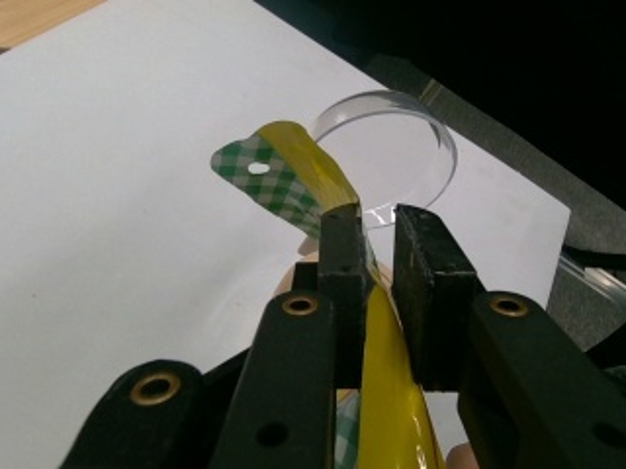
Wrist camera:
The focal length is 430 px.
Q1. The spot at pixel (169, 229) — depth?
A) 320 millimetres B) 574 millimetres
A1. A

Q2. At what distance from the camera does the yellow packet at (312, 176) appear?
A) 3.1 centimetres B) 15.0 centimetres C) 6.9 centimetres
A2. B

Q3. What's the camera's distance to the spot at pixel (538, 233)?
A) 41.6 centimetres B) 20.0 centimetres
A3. A

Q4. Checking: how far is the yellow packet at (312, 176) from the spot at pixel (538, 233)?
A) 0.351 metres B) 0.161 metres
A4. A

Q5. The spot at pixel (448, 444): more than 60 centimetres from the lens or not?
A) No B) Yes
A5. A

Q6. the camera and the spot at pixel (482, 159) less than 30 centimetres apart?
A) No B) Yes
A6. A

